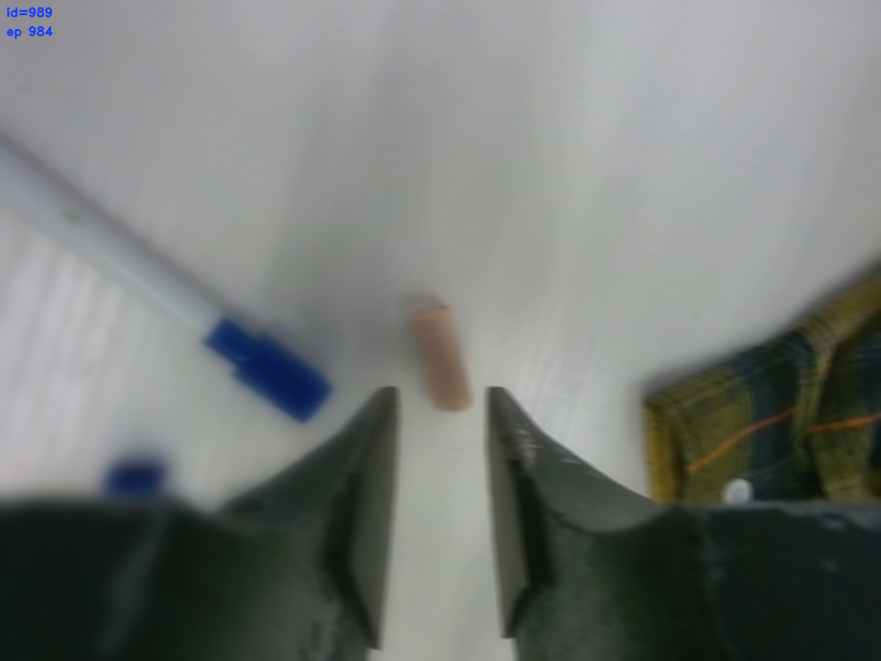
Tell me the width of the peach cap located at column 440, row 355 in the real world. Around 0.5 in, I'd say.
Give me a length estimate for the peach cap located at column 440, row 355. Approximately 1.3 in.
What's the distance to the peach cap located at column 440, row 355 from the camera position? The depth is 6.2 in.
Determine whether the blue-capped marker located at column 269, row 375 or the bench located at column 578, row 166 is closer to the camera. Closer: the blue-capped marker
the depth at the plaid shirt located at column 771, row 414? 7.7 in, roughly.
